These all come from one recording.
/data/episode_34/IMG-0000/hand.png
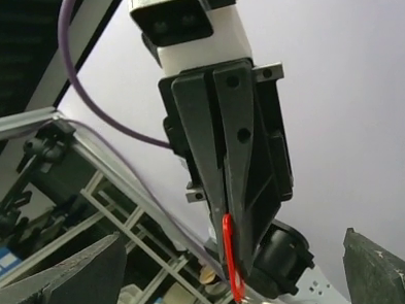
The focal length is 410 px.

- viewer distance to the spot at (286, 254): 21.1 inches
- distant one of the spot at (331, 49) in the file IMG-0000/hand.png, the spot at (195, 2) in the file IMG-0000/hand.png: the spot at (331, 49) in the file IMG-0000/hand.png
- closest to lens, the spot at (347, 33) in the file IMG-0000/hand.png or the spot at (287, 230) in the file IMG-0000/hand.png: the spot at (287, 230) in the file IMG-0000/hand.png
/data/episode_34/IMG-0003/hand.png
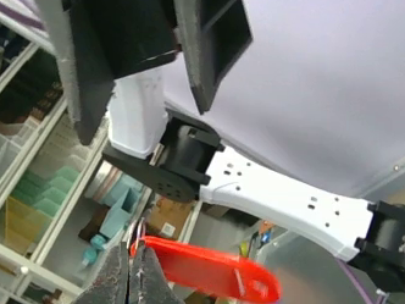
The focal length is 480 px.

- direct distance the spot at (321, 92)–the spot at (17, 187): 71.8 inches
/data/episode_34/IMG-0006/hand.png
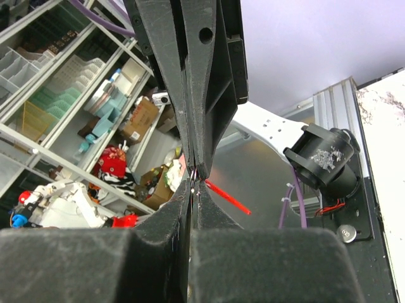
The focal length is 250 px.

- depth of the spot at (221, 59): 6.6 inches
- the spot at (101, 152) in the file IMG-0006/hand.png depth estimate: 75.2 inches
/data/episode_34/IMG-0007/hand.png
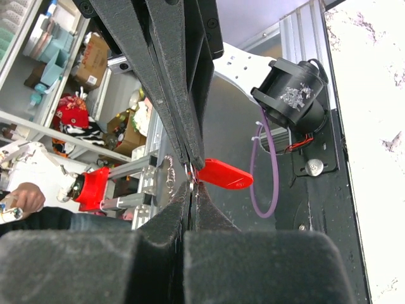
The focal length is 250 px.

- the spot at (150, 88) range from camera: 4.6 inches
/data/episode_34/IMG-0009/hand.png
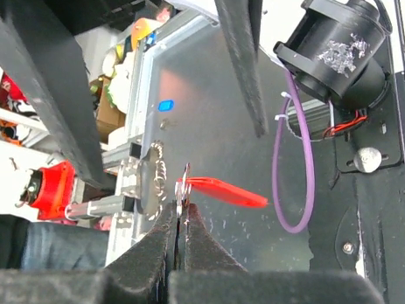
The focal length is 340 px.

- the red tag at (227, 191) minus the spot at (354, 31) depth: -6.2 inches
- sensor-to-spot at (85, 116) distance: 5.4 inches
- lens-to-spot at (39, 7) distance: 5.2 inches
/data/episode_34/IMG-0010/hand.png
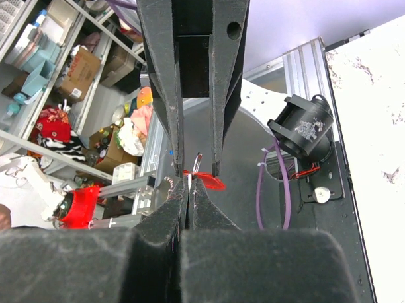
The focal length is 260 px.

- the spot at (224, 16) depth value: 5.5 inches
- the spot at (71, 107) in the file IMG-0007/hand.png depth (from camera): 69.1 inches
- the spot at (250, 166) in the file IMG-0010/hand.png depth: 22.8 inches
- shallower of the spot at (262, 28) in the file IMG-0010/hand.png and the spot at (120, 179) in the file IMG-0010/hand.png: the spot at (262, 28) in the file IMG-0010/hand.png
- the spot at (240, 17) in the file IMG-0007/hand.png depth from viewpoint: 23.3 inches
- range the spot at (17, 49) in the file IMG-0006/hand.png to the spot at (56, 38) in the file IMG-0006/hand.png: 12.1 inches
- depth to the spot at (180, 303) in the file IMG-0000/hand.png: 107.0 inches
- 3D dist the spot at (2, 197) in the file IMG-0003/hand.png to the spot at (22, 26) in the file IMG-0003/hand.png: 57.5 inches
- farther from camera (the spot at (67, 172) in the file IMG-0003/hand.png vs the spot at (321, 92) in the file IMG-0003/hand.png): the spot at (67, 172) in the file IMG-0003/hand.png
